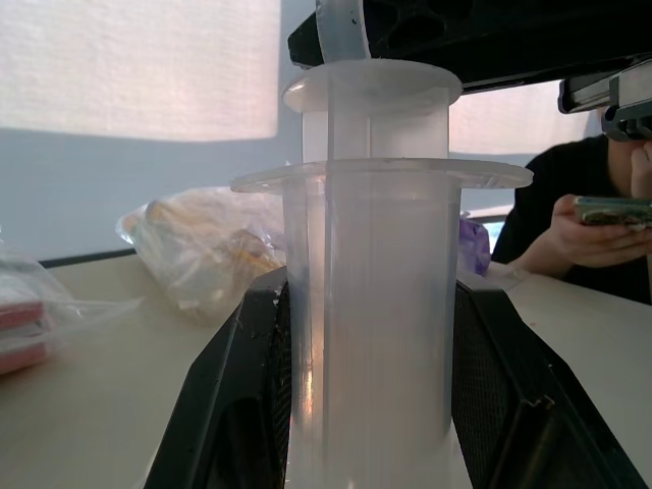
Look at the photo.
Estimate the real-world distance between the spot at pixel (264, 239) and the spot at pixel (177, 229).
[1] 2.4 inches
[2] 7.8 inches
[3] 4.3 inches
=> 3
Estimate the real-world distance between the spot at pixel (130, 16) and the spot at pixel (20, 120).
[1] 8.9 inches
[2] 19.0 inches
=> 1
Estimate the real-world distance between the spot at pixel (367, 377) and the spot at pixel (428, 417).
=> 0.6 inches.
From where this photo was taken, how far away is the spot at pixel (264, 239)?
[1] 8.2 inches
[2] 17.6 inches
[3] 5.6 inches
[4] 12.0 inches
=> 2
Could you estimate how far the spot at pixel (177, 229) is from the camera?
[1] 29.5 inches
[2] 18.7 inches
[3] 11.8 inches
[4] 7.4 inches
=> 2
